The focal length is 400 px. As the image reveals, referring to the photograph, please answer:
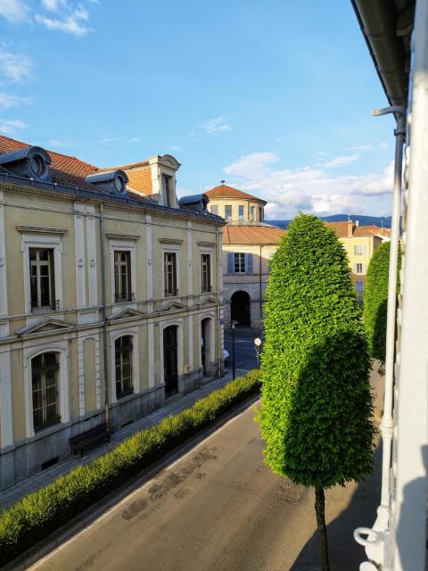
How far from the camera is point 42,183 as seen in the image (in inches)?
549

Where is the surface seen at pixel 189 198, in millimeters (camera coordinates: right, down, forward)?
(-1451, -5146, 23906)

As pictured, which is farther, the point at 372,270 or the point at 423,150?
the point at 372,270

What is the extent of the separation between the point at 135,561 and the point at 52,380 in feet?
24.1

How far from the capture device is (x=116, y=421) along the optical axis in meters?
17.6

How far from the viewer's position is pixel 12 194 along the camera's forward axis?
521 inches

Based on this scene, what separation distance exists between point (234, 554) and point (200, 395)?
1201 centimetres

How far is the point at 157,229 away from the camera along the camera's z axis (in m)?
20.0

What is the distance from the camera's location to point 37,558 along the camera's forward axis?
10125mm

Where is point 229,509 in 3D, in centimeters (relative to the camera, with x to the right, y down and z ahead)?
(47, 673, 1212)

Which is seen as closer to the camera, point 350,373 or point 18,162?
point 350,373

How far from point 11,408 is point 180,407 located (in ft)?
29.0

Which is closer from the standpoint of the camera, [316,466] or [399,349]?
[399,349]

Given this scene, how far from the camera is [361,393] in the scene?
8.76m

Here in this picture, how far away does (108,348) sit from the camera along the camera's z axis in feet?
56.2

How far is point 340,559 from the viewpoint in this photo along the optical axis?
32.3 ft

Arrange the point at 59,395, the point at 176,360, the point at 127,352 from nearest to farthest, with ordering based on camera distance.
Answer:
the point at 59,395 < the point at 127,352 < the point at 176,360

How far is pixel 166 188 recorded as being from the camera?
21266 millimetres

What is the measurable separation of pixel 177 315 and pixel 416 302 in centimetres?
1955

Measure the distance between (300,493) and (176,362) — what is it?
10582mm

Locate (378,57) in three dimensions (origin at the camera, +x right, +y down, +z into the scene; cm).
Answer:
(166, -230, 407)

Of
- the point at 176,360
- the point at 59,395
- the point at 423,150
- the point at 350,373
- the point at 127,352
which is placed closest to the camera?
the point at 423,150

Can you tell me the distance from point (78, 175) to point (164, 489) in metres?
14.0
